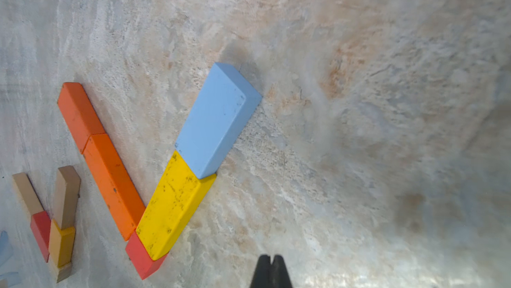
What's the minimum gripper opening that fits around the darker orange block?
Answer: around 31mm
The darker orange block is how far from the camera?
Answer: around 215mm
